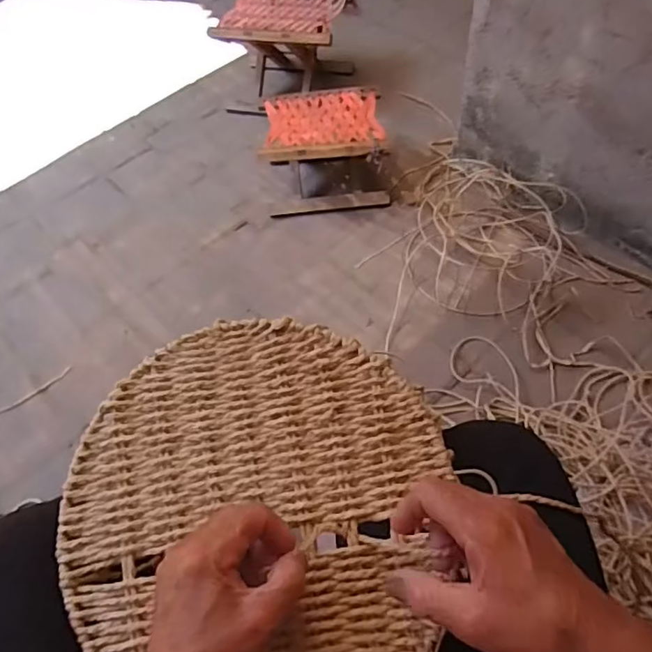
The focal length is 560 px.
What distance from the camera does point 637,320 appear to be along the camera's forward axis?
3.692ft

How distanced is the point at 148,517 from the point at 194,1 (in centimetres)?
216.3

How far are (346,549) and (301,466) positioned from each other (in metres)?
0.063

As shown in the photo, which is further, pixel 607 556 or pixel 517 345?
pixel 517 345

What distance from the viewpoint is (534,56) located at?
106.6cm

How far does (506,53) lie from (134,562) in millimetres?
1117

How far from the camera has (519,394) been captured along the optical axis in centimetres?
102.1

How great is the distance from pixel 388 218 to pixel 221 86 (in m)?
0.760

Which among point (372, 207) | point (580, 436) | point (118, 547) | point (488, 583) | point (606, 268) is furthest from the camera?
point (372, 207)

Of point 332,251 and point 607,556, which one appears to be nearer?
point 607,556

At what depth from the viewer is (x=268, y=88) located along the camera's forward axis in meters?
1.655

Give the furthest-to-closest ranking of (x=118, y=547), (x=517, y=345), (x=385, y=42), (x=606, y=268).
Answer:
(x=385, y=42) > (x=606, y=268) > (x=517, y=345) > (x=118, y=547)

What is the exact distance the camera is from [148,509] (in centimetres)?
41.1

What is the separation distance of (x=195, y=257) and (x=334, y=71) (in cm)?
81.3

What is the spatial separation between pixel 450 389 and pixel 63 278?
0.874 metres

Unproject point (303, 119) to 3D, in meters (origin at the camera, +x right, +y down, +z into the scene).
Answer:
(-0.051, -0.467, 1.244)

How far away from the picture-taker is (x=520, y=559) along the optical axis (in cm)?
30.1

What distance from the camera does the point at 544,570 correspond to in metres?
0.301

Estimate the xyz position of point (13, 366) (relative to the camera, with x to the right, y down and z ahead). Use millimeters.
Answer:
(-618, 79, 1101)

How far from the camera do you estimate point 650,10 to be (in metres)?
0.876

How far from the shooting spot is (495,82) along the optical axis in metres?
1.167

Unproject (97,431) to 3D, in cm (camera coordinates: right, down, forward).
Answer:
(-17.5, 8.0, 42.9)

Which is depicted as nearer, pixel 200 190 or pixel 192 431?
pixel 192 431
